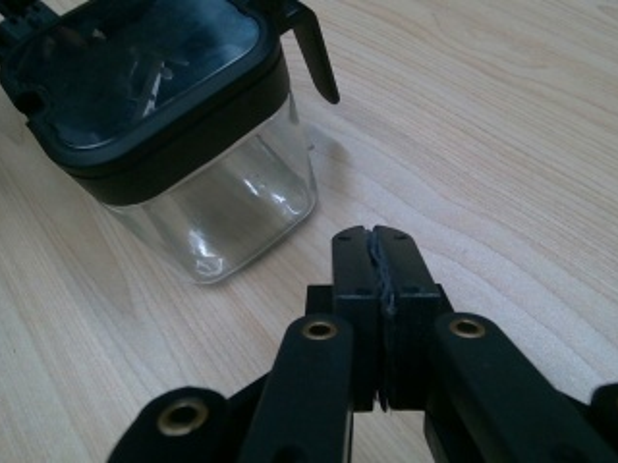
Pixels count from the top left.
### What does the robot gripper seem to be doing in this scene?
Possibly approaching a jar, with jaws closed

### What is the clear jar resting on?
A light wood-grain surface

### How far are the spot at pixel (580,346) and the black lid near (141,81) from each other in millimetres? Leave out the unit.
168

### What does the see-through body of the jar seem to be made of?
Clear glass or plastic

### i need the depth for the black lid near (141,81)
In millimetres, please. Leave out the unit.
121

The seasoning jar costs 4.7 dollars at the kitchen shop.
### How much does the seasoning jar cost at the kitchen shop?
The seasoning jar costs 4.7 dollars.

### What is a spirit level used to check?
A spirit level is used to check whether a surface is perfectly horizontal or vertical.

